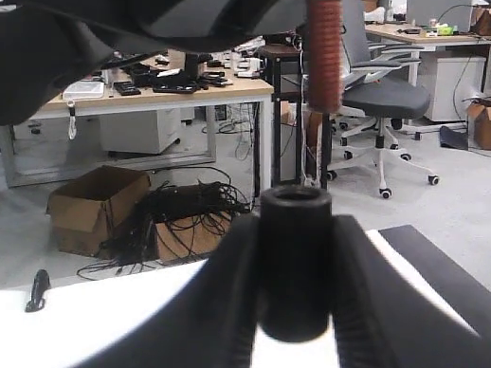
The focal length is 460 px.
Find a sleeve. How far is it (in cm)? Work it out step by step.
Location: (294, 276)
Edge pixels: (291, 342), (297, 185)
Apparent size = sqrt((297 - 291)^2 + (342 - 185)^2) = 157 px
Real size ≈ 3.5 cm
Depth = focal length * real size / apparent size = 460 * 3.5 / 157 = 10.3 cm
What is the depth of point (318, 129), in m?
2.481
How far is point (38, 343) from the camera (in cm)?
54.8
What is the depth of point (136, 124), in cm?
279.6
